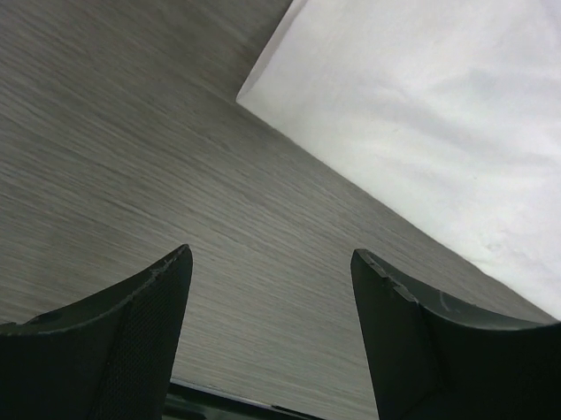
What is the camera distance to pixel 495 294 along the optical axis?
299 mm

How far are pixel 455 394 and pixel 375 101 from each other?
16.9cm

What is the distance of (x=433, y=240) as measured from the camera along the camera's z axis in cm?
25.8

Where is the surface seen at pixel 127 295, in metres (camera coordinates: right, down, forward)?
(-0.040, 0.023, 0.091)

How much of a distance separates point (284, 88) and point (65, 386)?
0.166 meters

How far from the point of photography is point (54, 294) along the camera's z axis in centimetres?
22.0

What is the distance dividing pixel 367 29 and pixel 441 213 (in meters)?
0.136

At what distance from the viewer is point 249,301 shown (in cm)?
25.2

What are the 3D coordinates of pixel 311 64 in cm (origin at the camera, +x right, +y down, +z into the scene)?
(1.6, -7.8, 18.7)

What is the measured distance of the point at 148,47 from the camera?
0.555 feet

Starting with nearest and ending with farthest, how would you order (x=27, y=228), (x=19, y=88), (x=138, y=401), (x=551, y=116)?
1. (x=138, y=401)
2. (x=19, y=88)
3. (x=27, y=228)
4. (x=551, y=116)

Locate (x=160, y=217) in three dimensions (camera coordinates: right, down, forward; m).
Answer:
(-0.072, 0.005, 0.210)

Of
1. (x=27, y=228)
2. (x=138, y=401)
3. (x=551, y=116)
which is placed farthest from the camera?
(x=551, y=116)

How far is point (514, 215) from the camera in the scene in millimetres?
261

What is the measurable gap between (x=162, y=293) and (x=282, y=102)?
0.126 m

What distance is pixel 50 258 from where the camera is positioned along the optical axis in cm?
20.9

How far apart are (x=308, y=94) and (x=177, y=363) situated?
219 millimetres

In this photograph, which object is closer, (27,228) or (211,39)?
(211,39)

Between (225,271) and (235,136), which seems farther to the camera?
(225,271)

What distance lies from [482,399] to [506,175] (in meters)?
0.228

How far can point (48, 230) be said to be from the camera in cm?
20.1

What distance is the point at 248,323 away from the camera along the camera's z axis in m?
0.261
